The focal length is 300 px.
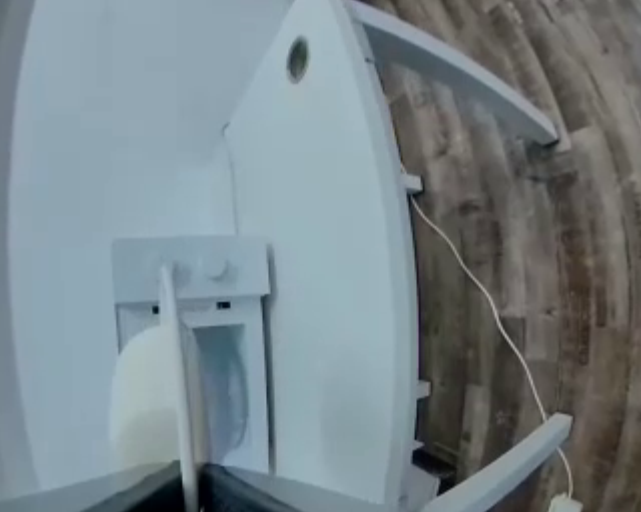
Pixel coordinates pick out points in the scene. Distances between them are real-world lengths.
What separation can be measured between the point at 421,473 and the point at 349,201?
103.7cm

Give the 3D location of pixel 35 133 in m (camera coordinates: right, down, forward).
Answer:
(-0.726, -0.388, 0.571)

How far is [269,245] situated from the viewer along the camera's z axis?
1.655ft

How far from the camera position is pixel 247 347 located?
476 mm

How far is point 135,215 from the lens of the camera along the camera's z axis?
0.690m

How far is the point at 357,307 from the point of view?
1.066 feet

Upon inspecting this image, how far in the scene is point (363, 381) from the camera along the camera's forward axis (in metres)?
0.310

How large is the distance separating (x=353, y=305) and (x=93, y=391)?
0.688 meters

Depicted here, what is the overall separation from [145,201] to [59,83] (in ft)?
1.556

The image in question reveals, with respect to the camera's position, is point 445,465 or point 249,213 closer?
point 249,213

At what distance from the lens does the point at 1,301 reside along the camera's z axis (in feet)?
1.515

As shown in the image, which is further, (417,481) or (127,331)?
(417,481)

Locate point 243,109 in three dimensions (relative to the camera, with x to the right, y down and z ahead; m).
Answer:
(-0.139, -0.304, 0.593)

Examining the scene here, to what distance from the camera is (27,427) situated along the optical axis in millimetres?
436

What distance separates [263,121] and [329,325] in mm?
364

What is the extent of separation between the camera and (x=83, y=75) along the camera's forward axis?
0.667m

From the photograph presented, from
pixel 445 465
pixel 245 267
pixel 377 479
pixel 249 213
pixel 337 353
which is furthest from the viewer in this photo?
pixel 445 465
